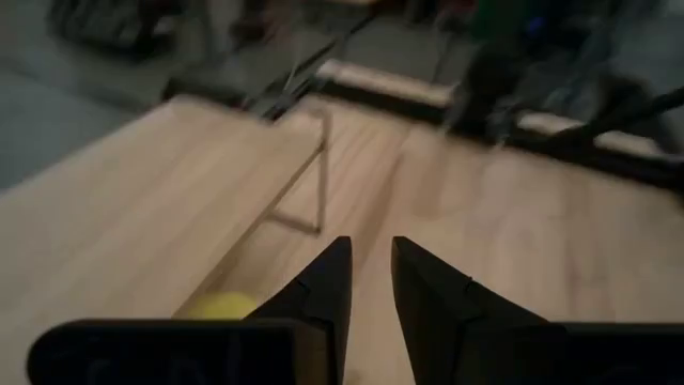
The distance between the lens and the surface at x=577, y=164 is 25 in.
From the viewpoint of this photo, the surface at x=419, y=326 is 3 in away.
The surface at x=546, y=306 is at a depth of 16 in.
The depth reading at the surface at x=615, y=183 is 24 in.
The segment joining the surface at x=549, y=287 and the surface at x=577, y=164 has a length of 13 in.
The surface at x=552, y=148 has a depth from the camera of 26 in.
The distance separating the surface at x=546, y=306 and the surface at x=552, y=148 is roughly 14 in.
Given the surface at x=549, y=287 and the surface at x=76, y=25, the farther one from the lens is the surface at x=76, y=25.
